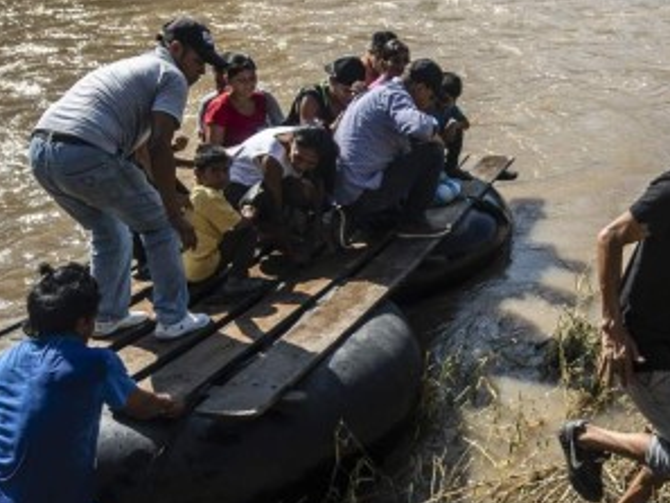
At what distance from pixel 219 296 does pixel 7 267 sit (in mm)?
2224

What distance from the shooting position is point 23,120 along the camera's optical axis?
32.9 ft

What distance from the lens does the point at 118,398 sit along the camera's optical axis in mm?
3638

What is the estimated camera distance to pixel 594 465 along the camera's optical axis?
362 cm

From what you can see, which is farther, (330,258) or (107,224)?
(330,258)

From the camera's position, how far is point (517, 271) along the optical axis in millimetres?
6573

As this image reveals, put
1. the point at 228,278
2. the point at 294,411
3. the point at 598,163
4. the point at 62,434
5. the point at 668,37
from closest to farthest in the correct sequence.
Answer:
the point at 62,434 < the point at 294,411 < the point at 228,278 < the point at 598,163 < the point at 668,37

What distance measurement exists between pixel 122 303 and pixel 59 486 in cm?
150

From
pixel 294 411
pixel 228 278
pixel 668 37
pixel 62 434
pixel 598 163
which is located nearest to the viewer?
pixel 62 434

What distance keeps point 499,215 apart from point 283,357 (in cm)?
273

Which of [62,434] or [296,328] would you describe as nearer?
[62,434]

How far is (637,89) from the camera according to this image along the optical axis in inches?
398

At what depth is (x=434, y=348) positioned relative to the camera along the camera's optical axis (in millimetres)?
5739

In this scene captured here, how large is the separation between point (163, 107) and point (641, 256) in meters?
2.09

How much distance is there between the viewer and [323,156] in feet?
19.0

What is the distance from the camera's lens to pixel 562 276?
6.44 m

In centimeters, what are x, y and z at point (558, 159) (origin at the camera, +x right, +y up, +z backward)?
(179, 74, -852)

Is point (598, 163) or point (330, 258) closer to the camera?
point (330, 258)

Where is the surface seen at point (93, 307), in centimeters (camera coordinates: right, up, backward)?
(-79, -19, -356)

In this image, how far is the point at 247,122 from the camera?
252 inches

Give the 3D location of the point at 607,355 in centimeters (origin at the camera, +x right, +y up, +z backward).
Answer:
(86, -33, -332)

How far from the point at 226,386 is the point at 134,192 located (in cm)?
91

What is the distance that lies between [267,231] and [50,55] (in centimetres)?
768
